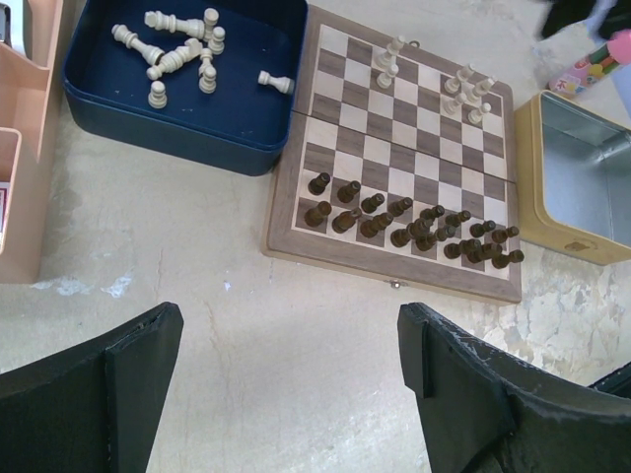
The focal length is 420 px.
> Distance from camera to the point at (62, 408): does it exceed 7 in? (Y/N)
N.
> For the point at (312, 313) and the point at (93, 260), whose distance to the camera is larger?
The point at (312, 313).
> How much distance separates the camera from the point at (211, 90), in inches?
16.4 in.
